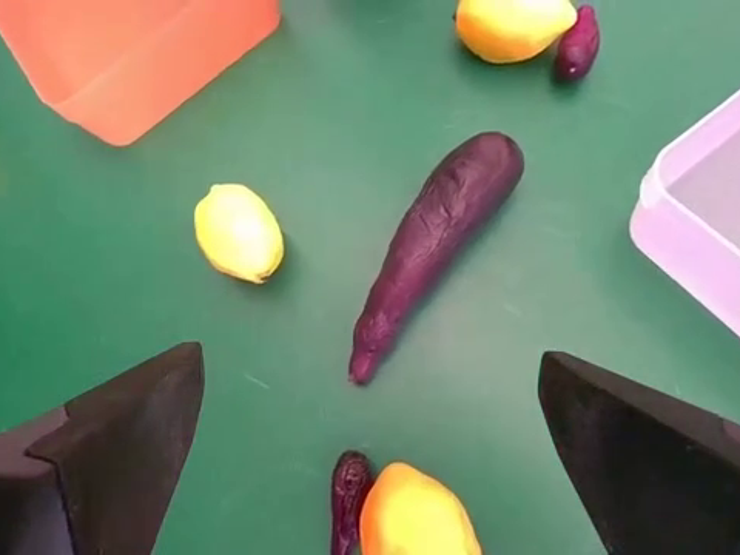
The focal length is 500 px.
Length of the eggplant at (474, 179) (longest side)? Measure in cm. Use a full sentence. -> Taking its longest dimension, the eggplant at (474, 179) measures about 14.4 cm.
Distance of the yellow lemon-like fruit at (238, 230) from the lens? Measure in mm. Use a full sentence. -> The range from the camera to the yellow lemon-like fruit at (238, 230) is 295 mm.
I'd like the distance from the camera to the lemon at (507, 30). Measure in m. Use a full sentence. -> The range from the camera to the lemon at (507, 30) is 0.303 m.
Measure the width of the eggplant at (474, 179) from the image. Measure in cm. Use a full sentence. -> The eggplant at (474, 179) has a width of 3.4 cm.
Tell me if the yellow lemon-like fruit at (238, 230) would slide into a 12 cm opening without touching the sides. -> Yes.
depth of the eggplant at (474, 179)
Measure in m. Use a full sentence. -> The eggplant at (474, 179) sits 0.276 m from the camera.
